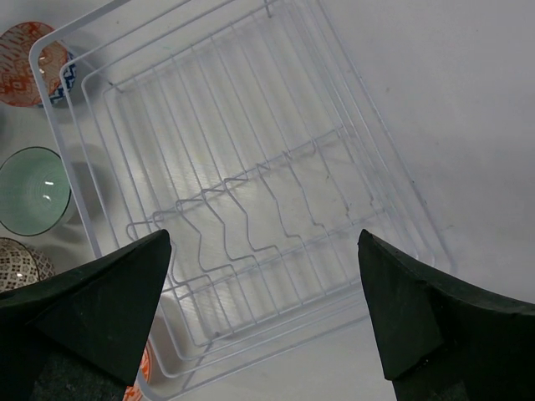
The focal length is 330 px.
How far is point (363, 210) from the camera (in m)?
0.400
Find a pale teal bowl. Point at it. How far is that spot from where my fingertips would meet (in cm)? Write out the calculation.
Where the fingertips would meet: at (262, 239), depth ≈ 14.9 cm
Pale teal bowl: at (34, 183), depth ≈ 44.3 cm
Forward = object depth − fingertip depth = 44.3 − 14.9 = 29.4 cm
Right of the fingertips ≈ -32.1 cm
Down from the fingertips ≈ -3.9 cm
Distance = √(forward² + right² + down²) = √(29.4² + (-32.1)² + (-3.9)²) = 43.7 cm
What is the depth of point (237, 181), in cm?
42.7
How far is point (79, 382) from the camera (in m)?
0.084
